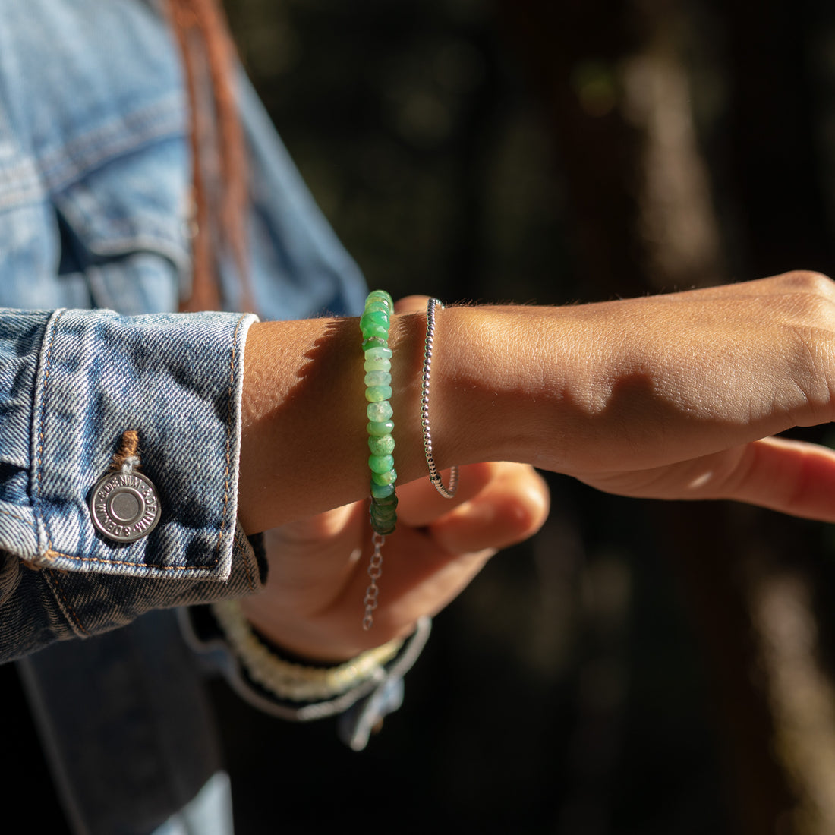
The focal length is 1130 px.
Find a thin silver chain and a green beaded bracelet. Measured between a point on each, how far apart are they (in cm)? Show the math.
Thin silver chain: pixel (425, 408), depth ≈ 26.2 cm
Green beaded bracelet: pixel (377, 433), depth ≈ 25.8 cm
Difference across the image ≈ 1.2 cm
Depth difference = 26.2 - 25.8 = 0.4 cm
Distance = √(difference across the image² + depth difference²) = √(1.2² + 0.4²) = 1.3 cm
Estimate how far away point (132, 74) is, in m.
0.41
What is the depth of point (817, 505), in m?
0.31
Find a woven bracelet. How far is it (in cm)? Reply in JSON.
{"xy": [292, 672], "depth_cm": 36.7}
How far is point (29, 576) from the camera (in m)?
0.26
